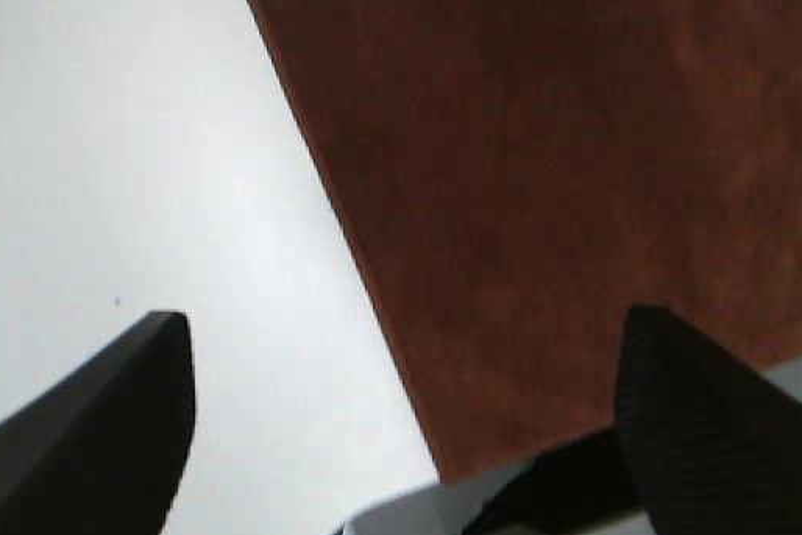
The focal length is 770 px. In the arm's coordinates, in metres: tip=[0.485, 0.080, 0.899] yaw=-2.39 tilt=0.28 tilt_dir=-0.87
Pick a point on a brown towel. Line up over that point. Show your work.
Brown towel: at (592, 60)
Going straight down, the gripper lands at: (388, 210)
Offset right in the picture ≈ 0.074 m
Offset up in the picture ≈ 0.058 m
Picture right, in the arm's axes = (cos(yaw), sin(yaw)) = (cos(-2.39), sin(-2.39)) = (-0.731, -0.683)
Picture up, in the arm's axes = (-sin(yaw), cos(yaw)) = (0.683, -0.731)
Move = offset right * picture right + offset up * picture up = 0.074 * (-0.731, -0.683) + 0.058 * (0.683, -0.731) = (-0.014, -0.093) m
New position = tip + move = (0.485, 0.080) + (-0.014, -0.093) = (0.471, -0.013) m
Distance to move = sqrt((-0.014)^2 + (-0.093)^2) = 0.094 m
Lined up before moving (within 0.02 m)? 0.094 >= 0.02, so no
